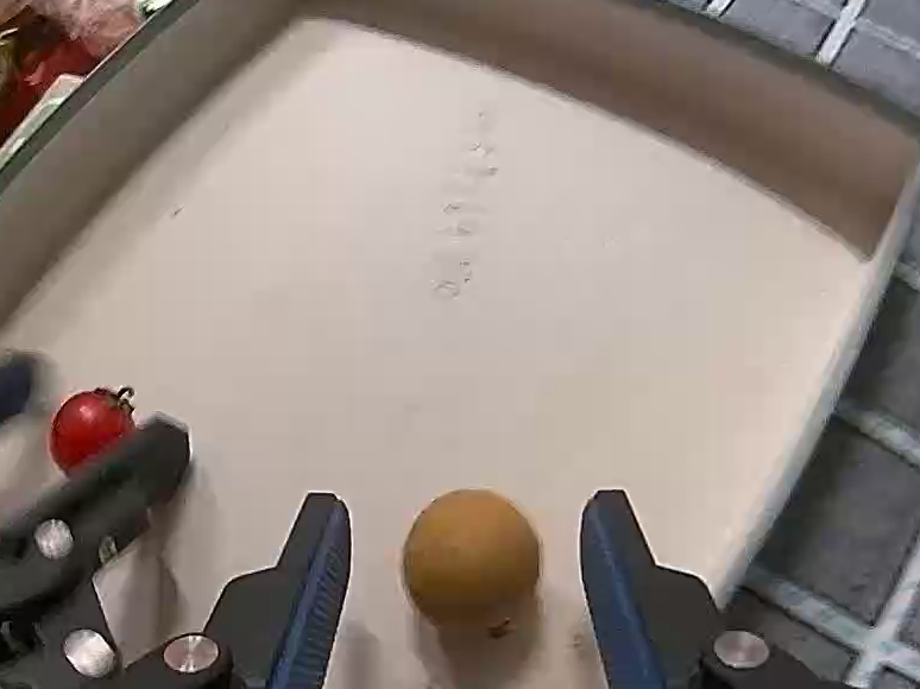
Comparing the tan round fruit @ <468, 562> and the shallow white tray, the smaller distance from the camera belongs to the tan round fruit.
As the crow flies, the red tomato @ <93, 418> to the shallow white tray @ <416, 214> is 0.09 metres.
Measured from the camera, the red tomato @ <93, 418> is 0.15 metres away.
